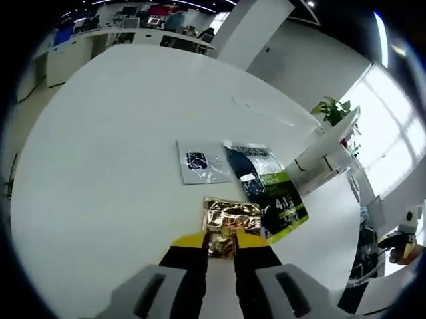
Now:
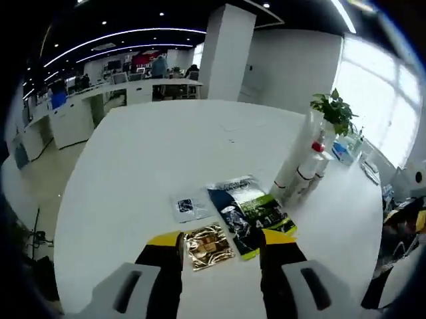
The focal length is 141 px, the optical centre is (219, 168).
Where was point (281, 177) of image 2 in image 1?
[305, 159]
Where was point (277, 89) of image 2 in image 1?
[286, 78]
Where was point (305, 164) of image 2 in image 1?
[333, 155]
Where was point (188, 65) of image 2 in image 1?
[204, 28]
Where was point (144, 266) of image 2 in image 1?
on the gripper
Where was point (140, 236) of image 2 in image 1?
[124, 197]
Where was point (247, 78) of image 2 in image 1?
[261, 57]
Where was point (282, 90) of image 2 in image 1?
[291, 81]
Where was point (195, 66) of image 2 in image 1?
[212, 29]
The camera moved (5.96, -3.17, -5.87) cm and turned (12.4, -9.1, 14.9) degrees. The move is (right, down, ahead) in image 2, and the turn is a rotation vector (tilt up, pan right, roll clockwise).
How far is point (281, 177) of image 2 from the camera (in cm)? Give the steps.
Match in image 1: (305, 159)
Lens distortion: too large to triangulate
Estimated depth ≈ 24.0 cm
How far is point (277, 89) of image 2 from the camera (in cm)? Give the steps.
Match in image 1: (286, 78)
Lens distortion: too large to triangulate
Estimated depth ≈ 239.8 cm
